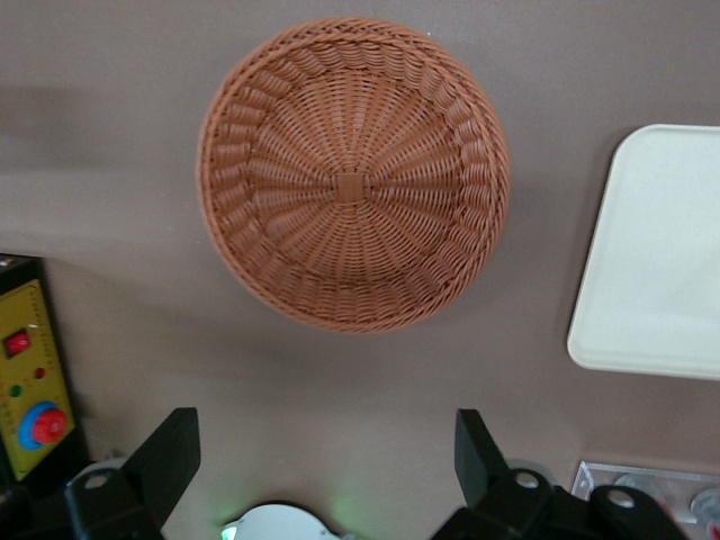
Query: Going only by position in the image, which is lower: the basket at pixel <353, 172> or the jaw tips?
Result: the jaw tips
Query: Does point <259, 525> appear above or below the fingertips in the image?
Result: below
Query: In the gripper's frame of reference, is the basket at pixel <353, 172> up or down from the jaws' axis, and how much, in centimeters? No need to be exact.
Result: 11 centimeters up
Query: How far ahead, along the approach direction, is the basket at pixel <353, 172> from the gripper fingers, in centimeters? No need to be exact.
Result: around 30 centimeters
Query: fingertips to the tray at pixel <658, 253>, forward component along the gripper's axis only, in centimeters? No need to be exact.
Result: around 29 centimeters
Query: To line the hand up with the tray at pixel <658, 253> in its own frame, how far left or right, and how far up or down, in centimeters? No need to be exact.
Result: 32 centimeters right and 3 centimeters up
